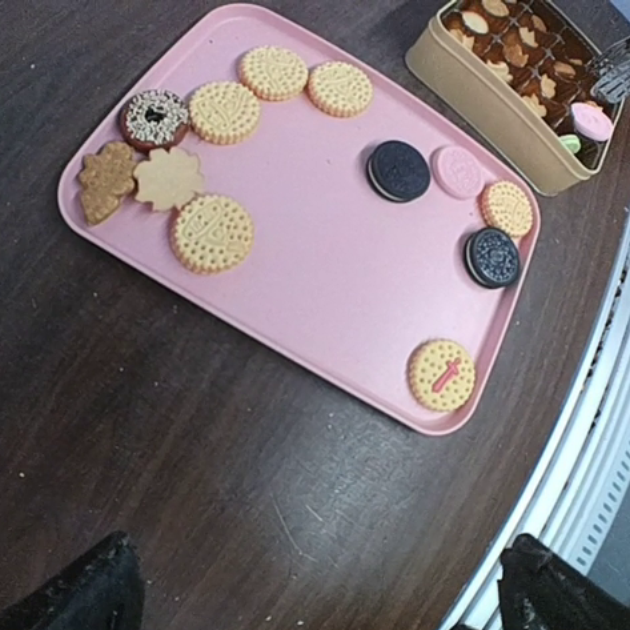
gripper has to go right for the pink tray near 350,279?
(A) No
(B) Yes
(B) Yes
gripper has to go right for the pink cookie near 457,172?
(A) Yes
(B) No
(A) Yes
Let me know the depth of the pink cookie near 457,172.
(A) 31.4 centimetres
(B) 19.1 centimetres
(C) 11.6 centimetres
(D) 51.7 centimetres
(A) 31.4 centimetres
